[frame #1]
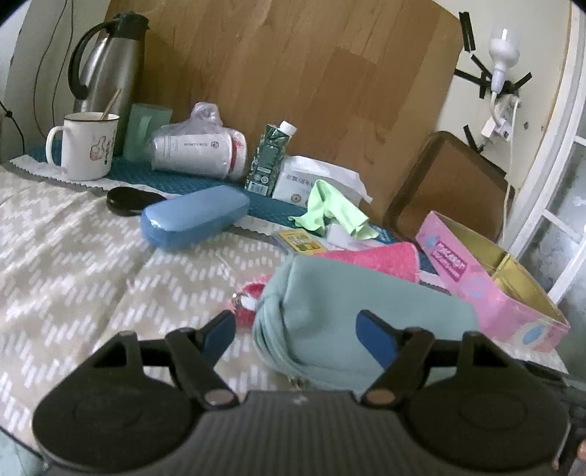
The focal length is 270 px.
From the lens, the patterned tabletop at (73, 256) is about 17.0 centimetres away.
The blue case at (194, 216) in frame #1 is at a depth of 24.2 centimetres.
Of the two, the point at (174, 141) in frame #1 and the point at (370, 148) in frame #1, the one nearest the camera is the point at (174, 141) in frame #1.
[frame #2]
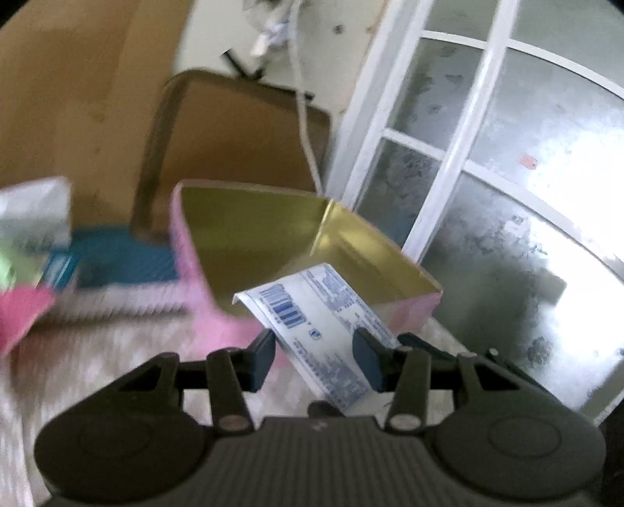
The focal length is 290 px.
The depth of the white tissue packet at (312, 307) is 18.1 centimetres.
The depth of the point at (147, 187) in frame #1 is 31.4 centimetres.
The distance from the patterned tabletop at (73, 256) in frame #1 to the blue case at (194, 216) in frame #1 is 12.2 centimetres.
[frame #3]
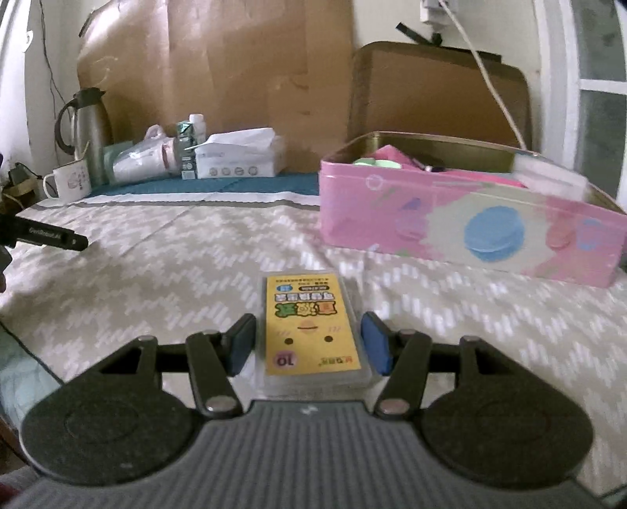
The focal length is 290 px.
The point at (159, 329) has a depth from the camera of 15.1 centimetres.
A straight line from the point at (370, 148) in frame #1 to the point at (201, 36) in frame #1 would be 41.4 centimetres long.
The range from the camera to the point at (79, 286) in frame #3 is 18.8 centimetres.
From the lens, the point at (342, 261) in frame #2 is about 52.0 centimetres away.
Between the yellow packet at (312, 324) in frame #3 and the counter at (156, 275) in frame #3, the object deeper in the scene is the counter.
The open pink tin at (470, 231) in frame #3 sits 18.3 centimetres from the camera.
